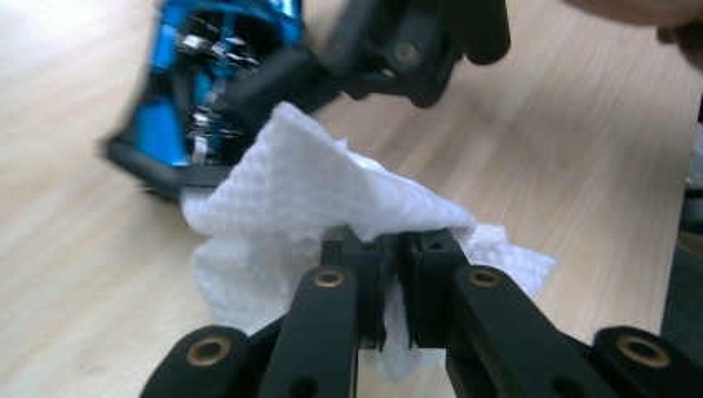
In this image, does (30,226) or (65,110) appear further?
(65,110)

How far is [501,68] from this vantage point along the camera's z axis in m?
0.235

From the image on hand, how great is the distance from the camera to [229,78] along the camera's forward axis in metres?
0.139

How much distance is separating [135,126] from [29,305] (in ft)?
0.224

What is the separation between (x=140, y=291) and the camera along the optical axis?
127 mm

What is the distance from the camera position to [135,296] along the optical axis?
0.126 meters

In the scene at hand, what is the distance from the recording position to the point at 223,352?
5.4cm

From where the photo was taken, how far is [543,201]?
189 millimetres

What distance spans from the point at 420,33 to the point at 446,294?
0.231ft

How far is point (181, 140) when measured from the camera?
0.129 m

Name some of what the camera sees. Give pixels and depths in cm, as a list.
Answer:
- crumpled white paper wipe [317,199]: 8.7 cm

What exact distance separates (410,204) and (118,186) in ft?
0.400

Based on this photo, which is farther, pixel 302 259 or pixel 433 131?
pixel 433 131

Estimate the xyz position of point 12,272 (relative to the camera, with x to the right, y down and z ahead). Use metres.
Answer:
(-0.115, 0.025, 0.121)

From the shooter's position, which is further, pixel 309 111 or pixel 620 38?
pixel 620 38

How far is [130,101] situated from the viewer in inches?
6.33

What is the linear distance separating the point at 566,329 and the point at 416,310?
12.4 centimetres

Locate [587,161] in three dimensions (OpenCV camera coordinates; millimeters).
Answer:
(140, -22, 212)
